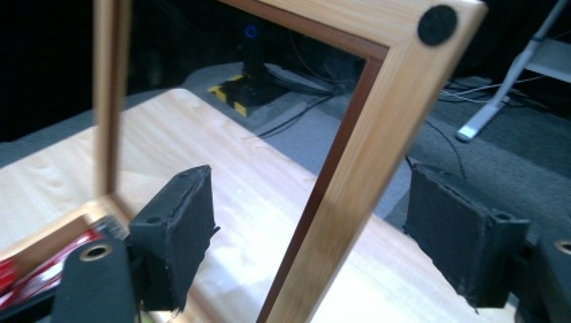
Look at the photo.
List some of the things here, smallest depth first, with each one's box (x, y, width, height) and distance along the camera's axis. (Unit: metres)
1. red packet: [0, 229, 102, 82], 0.245 m
2. white metal stand: [457, 0, 114, 141], 1.330 m

